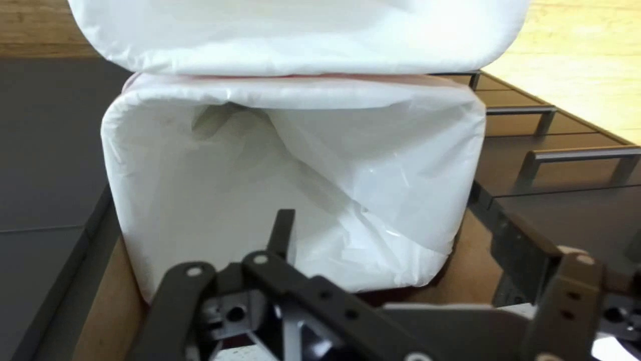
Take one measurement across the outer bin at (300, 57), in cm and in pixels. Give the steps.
Real span ≈ 35.9 cm
Opposite edges: (87, 38), (514, 38)
Span in pixels = 514 − 87 = 427 px
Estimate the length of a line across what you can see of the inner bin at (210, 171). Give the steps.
Real span ≈ 36.6 cm
Opposite edges: (111, 187), (469, 188)
Span in pixels = √((469 − 111)² + (188 − 187)²) = 358 px
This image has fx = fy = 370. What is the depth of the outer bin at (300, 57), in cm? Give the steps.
Depth = focal length × real span ÷ span in pixels = 370 × 35.9 ÷ 427 = 31.1 cm
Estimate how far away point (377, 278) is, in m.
0.48
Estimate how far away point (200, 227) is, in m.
0.46
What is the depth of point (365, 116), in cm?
38.7
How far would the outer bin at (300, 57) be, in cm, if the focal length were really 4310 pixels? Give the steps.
Depth = focal length × real span ÷ span in pixels = 4310 × 35.9 ÷ 427 = 362.4 cm
